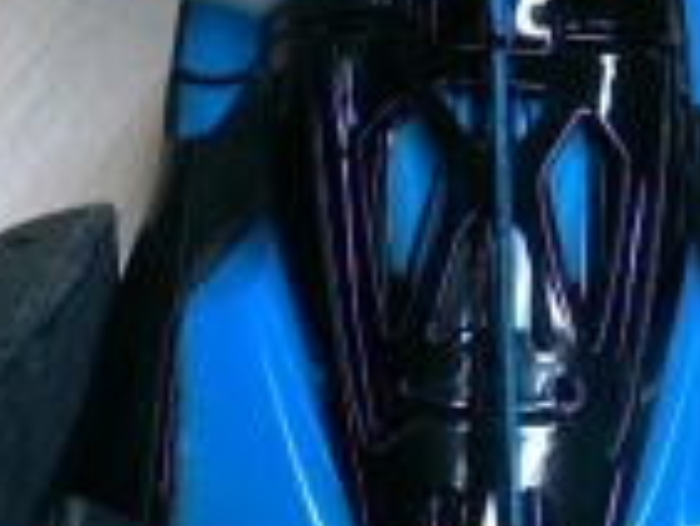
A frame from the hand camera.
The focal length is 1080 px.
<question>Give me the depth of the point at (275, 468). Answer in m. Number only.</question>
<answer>0.076</answer>
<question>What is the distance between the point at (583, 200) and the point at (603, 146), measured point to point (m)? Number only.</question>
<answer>0.005</answer>
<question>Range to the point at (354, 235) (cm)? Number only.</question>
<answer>8.4</answer>
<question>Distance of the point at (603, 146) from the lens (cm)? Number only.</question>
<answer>8.6</answer>
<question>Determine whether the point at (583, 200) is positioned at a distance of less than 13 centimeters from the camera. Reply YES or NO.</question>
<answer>YES</answer>
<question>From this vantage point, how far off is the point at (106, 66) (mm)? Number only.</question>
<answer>137</answer>
